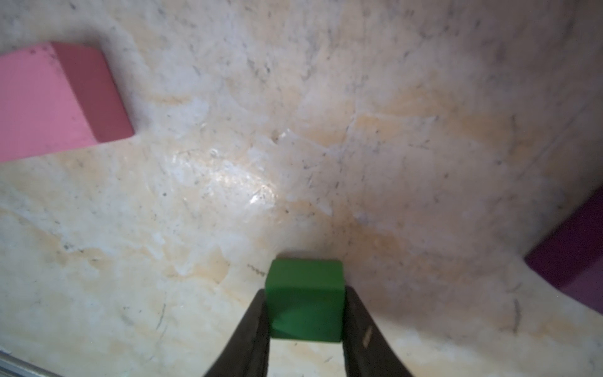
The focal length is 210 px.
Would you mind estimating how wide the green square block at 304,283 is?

Around 3.1 cm, I'd say.

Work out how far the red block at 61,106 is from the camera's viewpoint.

It's 6.9 cm away.

